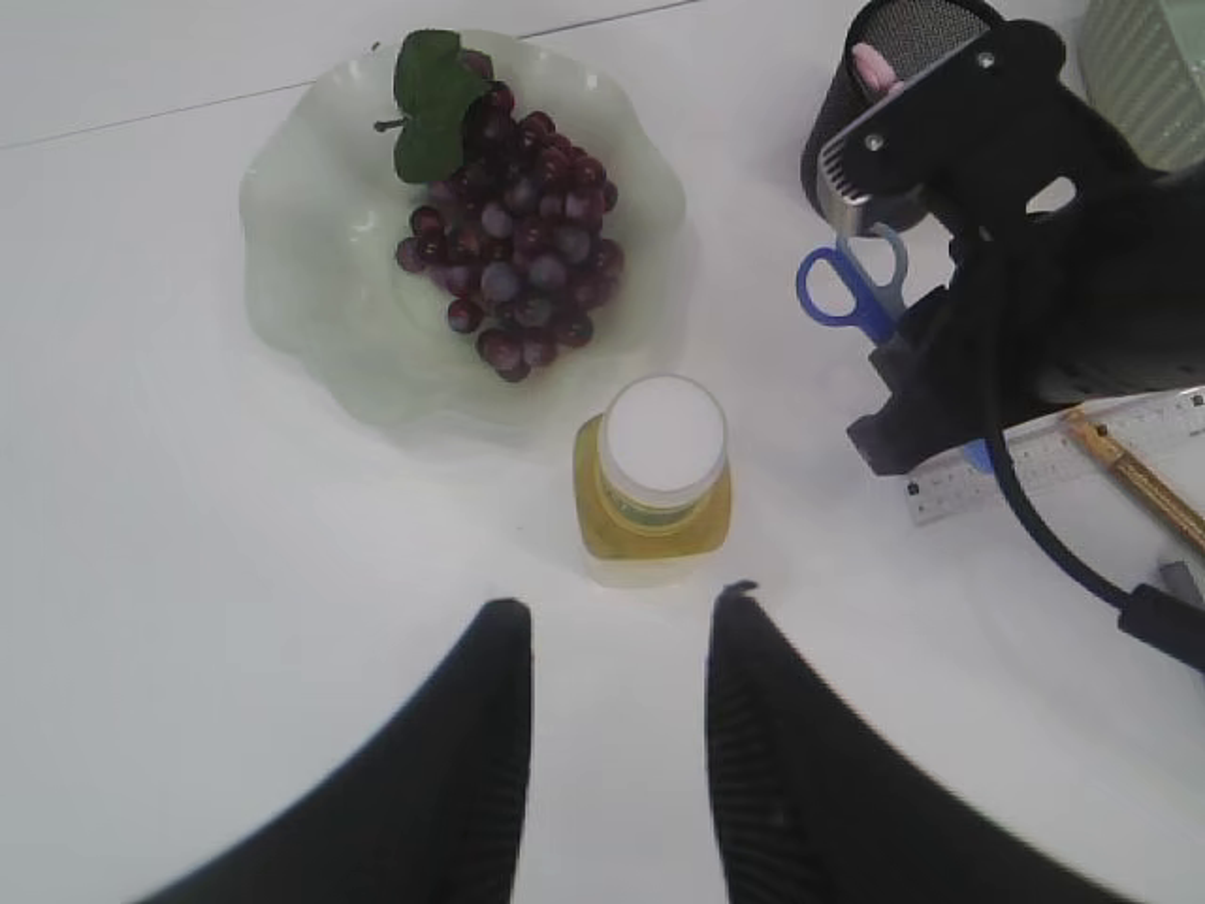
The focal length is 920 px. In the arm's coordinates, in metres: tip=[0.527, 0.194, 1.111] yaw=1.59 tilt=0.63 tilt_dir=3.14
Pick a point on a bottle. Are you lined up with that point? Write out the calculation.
Bottle: at (654, 473)
Spot straight below the gripper: (599, 665)
Error right in the image ~ 0.015 m
Error up in the image ~ 0.056 m
Image right, in the arm's axes = (cos(yaw), sin(yaw)) = (cos(1.59), sin(1.59)) = (-0.019, 1.000)
Image up, in the arm's axes = (-sin(yaw), cos(yaw)) = (-1.000, -0.019)
Move = error right * image right + error up * image up = 0.015 * (-0.019, 1.000) + 0.056 * (-1.000, -0.019) = (-0.056, 0.014) m
Goal = tip + move = (0.527, 0.194) + (-0.056, 0.014) = (0.471, 0.208) m
Length of the move = sqrt((-0.056)**2 + 0.014**2) = 0.058 m
Lined up (within 0.02 m)? 0.058 >= 0.02, so no
